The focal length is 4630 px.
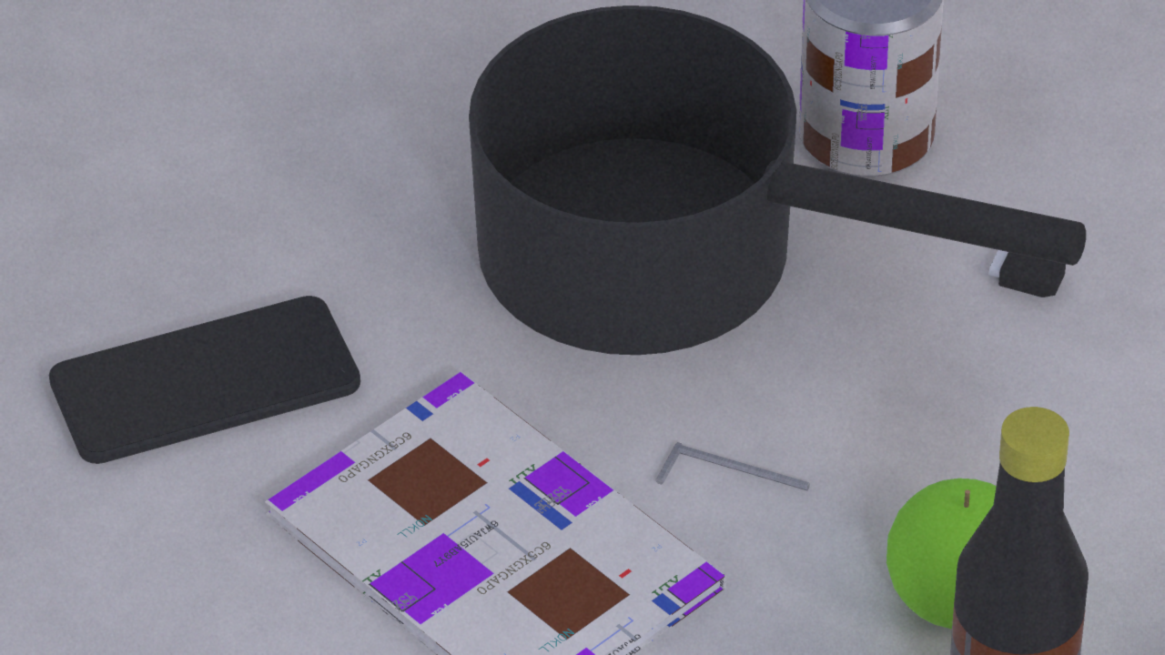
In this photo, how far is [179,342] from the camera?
2.40 metres

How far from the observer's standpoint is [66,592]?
2292 mm

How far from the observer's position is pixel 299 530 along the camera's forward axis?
230.8 centimetres

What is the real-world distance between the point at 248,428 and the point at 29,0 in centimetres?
36.3

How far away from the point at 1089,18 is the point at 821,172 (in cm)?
29.8

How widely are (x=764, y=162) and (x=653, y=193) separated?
0.208 feet

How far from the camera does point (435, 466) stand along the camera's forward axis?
2.34m

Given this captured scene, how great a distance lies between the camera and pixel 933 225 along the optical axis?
232.4cm

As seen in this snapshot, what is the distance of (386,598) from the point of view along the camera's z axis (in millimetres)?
2275

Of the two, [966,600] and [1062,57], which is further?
[1062,57]

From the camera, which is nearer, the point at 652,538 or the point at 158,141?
the point at 652,538

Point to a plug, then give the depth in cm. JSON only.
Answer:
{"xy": [1028, 274], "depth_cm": 242.9}

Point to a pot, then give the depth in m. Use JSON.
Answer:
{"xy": [662, 155], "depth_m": 2.508}

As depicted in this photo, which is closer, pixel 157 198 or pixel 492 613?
pixel 492 613

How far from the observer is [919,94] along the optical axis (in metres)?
2.47

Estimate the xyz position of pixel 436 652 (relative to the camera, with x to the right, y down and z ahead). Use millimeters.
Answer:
(-71, 159, 2262)

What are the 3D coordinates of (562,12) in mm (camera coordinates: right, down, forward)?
(-11, -177, 2598)

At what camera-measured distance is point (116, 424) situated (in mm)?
2362

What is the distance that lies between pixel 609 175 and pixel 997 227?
27.3cm
